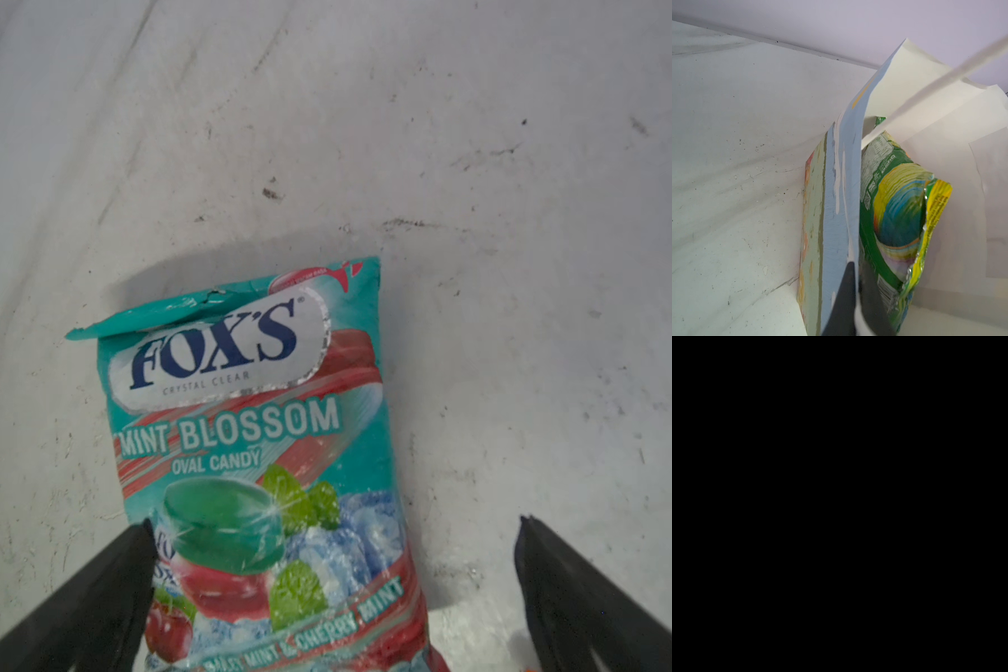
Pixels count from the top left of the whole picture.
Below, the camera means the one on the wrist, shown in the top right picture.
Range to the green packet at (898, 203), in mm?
The green packet at (898, 203) sits about 119mm away.

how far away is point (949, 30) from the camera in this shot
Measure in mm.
Looks like 426mm.

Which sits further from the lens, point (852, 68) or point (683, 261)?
It would be point (852, 68).

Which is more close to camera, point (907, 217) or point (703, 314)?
The nearer one is point (907, 217).

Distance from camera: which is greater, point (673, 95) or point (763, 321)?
Point (673, 95) is deeper.

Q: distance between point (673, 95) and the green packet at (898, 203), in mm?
About 404mm, straight-line.

